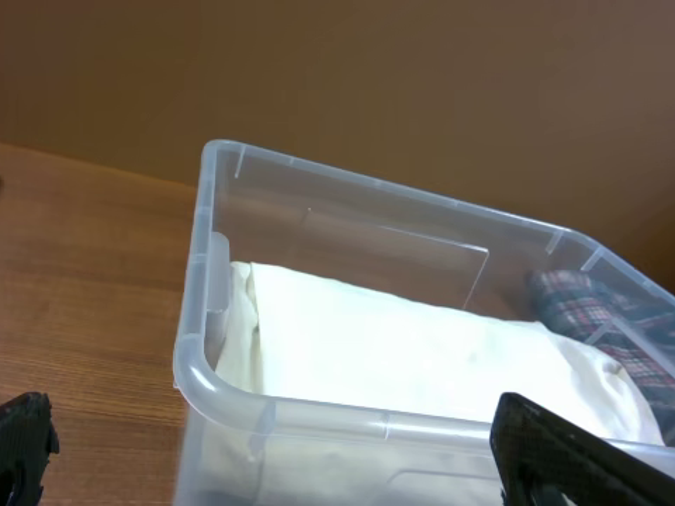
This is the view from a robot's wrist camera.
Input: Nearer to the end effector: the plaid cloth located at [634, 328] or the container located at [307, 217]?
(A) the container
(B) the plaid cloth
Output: A
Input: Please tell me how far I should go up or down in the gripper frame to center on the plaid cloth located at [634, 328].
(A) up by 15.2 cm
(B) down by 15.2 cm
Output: B
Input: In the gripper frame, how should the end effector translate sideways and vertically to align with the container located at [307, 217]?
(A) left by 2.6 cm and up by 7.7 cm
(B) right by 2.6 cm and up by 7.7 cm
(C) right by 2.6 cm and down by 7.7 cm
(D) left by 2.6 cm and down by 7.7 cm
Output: C
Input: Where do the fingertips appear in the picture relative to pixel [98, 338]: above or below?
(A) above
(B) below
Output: B
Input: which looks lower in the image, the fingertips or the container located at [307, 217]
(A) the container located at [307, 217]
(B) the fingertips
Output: B
